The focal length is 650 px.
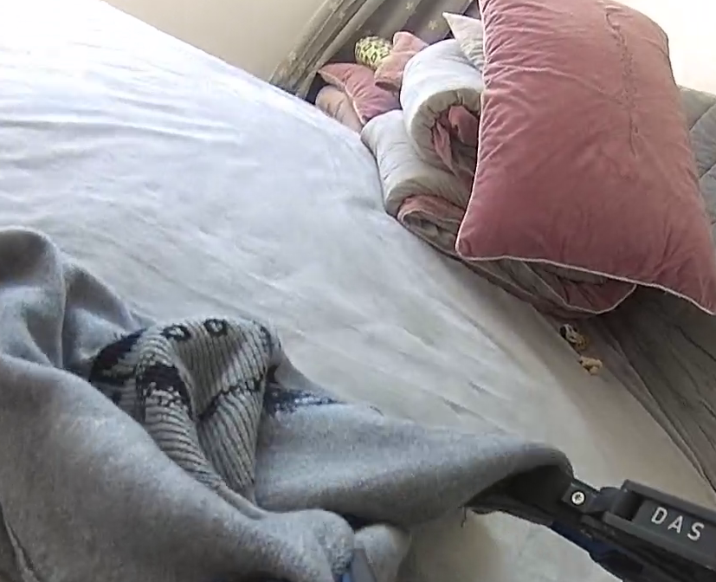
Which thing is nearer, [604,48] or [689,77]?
[604,48]

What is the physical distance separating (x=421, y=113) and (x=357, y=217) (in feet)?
0.93

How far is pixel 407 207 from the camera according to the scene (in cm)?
104.0

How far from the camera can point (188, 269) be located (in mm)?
468

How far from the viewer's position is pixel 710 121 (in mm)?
1312

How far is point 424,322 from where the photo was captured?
0.68 metres

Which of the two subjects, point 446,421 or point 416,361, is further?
point 416,361

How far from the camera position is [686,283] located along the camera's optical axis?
864mm

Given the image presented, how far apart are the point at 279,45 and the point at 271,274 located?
2.08m

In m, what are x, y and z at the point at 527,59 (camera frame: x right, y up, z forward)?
(0.269, 0.376, 0.965)

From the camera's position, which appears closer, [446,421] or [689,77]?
[446,421]

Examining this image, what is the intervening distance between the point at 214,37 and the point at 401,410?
220.9cm

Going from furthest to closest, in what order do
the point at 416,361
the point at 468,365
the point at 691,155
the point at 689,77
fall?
the point at 689,77
the point at 691,155
the point at 468,365
the point at 416,361

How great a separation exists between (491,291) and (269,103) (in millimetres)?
594

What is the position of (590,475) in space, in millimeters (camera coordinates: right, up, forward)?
(240, -179, 611)

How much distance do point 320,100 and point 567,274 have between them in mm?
1389

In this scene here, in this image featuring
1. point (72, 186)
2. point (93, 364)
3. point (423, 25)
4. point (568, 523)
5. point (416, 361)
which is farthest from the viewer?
point (423, 25)

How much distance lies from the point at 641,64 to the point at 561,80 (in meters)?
0.18

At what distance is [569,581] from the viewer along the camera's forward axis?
0.42m

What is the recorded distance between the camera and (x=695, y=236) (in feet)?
2.81

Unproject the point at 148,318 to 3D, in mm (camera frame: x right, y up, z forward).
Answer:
(-127, -14, 379)

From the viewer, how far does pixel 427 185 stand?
1055mm

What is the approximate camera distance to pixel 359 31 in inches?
90.17
